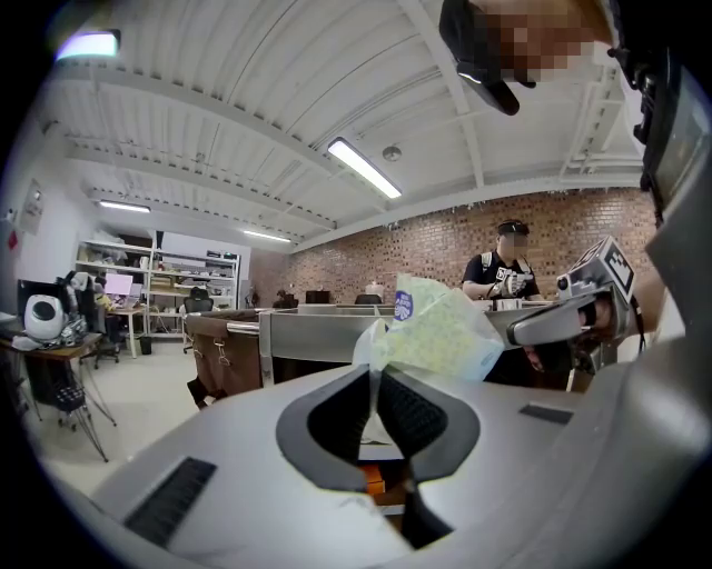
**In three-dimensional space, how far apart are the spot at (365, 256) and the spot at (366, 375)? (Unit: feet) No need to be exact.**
10

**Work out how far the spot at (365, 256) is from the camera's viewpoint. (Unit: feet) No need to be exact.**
10

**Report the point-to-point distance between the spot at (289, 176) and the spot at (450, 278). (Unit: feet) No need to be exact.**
9

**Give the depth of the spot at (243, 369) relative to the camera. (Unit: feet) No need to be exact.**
1

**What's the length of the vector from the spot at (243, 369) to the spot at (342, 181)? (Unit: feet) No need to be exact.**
8

